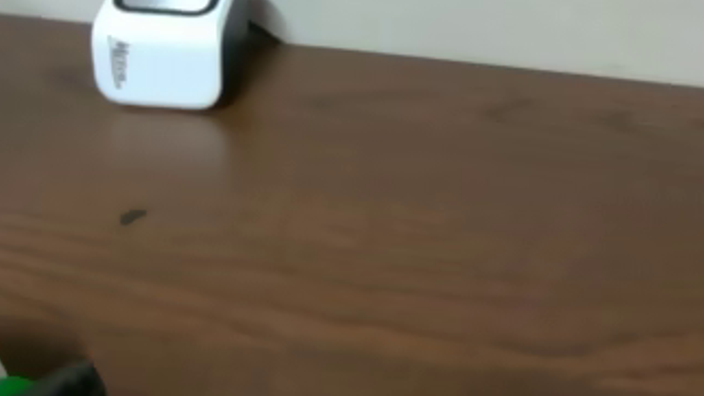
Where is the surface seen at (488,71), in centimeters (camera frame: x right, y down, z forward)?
(11.7, -10.8, 59.3)

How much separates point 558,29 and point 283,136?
0.253m

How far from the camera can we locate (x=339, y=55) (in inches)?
24.12

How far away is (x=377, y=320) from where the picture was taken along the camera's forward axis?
34.7 cm

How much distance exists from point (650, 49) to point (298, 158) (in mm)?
316

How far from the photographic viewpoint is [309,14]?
0.615 meters

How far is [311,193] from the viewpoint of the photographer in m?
0.438

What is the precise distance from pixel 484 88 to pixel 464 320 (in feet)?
0.881

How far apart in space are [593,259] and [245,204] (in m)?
0.202

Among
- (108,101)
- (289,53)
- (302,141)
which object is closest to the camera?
(302,141)

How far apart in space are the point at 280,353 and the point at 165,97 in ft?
0.833

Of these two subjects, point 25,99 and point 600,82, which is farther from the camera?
point 600,82

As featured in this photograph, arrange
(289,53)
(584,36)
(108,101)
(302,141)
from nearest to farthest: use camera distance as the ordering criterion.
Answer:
1. (302,141)
2. (108,101)
3. (584,36)
4. (289,53)

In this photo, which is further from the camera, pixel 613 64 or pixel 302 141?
pixel 613 64

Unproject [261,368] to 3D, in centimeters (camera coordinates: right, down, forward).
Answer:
(-3.8, 7.4, 32.3)

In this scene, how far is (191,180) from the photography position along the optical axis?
0.450 m

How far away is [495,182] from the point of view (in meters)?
0.448

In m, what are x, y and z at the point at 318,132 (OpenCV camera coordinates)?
(-0.022, -0.046, 0.501)

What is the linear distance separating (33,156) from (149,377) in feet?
0.696

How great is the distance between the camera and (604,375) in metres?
0.314

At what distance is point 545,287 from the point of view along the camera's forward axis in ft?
1.197

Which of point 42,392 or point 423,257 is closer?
point 42,392

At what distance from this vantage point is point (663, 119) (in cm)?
52.4
